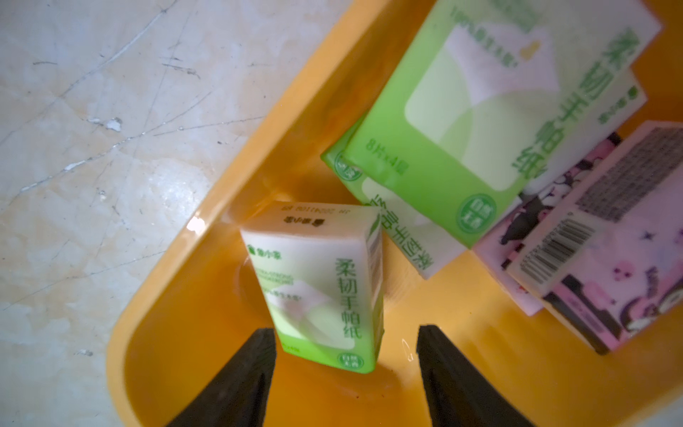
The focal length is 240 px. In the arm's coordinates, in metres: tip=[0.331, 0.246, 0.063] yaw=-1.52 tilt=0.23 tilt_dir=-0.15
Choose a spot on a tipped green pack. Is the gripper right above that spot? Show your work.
Tipped green pack: at (325, 292)
Where the gripper would land: (343, 336)
Error right in the image ≈ -0.007 m
Error up in the image ≈ 0.021 m
Image right, in the arm's axes = (cos(yaw), sin(yaw)) = (cos(-1.52), sin(-1.52)) = (0.051, -0.999)
Image up, in the arm's axes = (-sin(yaw), cos(yaw)) = (0.999, 0.051)
Move = error right × image right + error up × image up = -0.007 × (0.051, -0.999) + 0.021 × (0.999, 0.051) = (0.021, 0.008) m
Goal = tip + move = (0.331, 0.246) + (0.021, 0.008) = (0.352, 0.254) m
Length of the move = √(0.021² + 0.008²) = 0.022 m
Lined up (within 0.02 m)? 0.022 ≥ 0.02, so no
